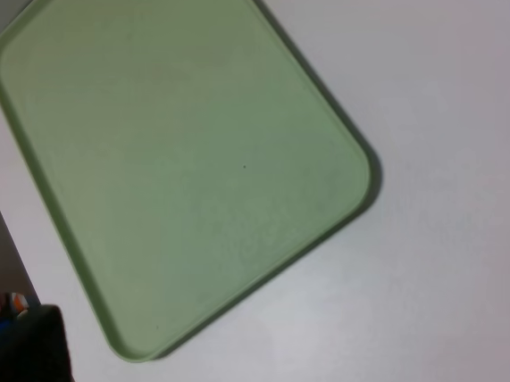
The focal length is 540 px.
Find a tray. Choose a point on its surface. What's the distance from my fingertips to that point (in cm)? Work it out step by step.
Where the fingertips would meet: pixel (286, 339), depth ≈ 12.4 cm
Tray: pixel (159, 167), depth ≈ 47.6 cm
Ahead = object depth - fingertip depth = 47.6 - 12.4 = 35.2 cm
Right of the fingertips ≈ -10.2 cm
Down from the fingertips ≈ -6.5 cm
Straight-line distance = sqrt(ahead^2 + right^2 + down^2) = sqrt(35.2^2 + (-10.2)^2 + (-6.5)^2) = 37.2 cm
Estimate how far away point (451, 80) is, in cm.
39.2
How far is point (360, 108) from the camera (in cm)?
41.6
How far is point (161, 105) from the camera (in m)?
0.48
